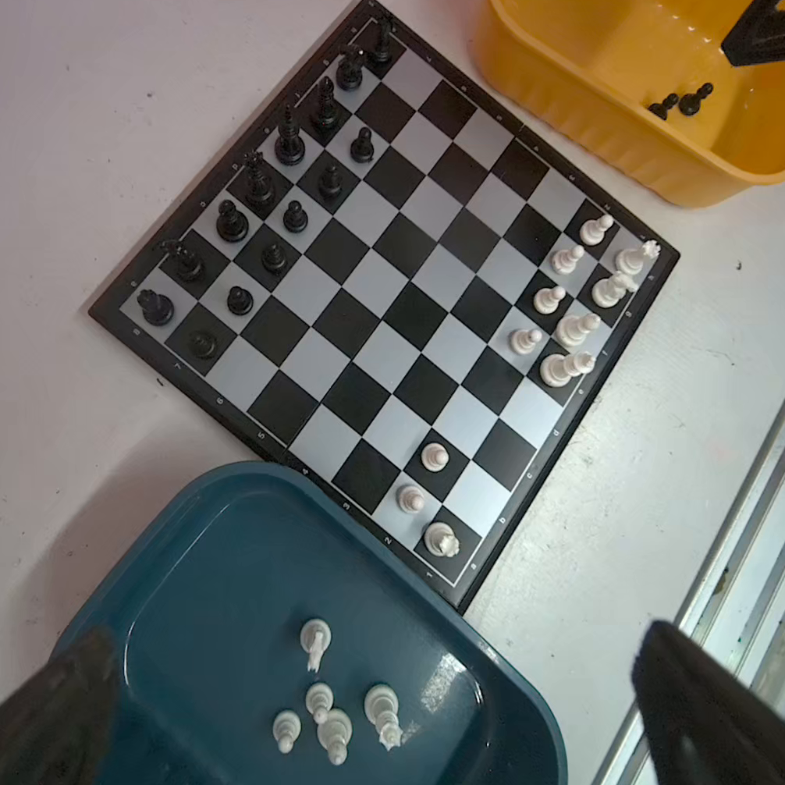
- Let me know the depth of the tiny black plastic chessman near (x=287, y=146). Answer in centimeters.
- About 33.4 cm
- With respect to the gripper, is the tiny black plastic chessman near (x=287, y=146) located on the left or on the right?
- Left
- How far the fingers are from the board near (x=365, y=364), in centimeters?
- About 24.3 cm
- How should the TCP move vertically in its camera image, up or down, to point straight at the tiny black plastic chessman near (x=287, y=146)?
- Up
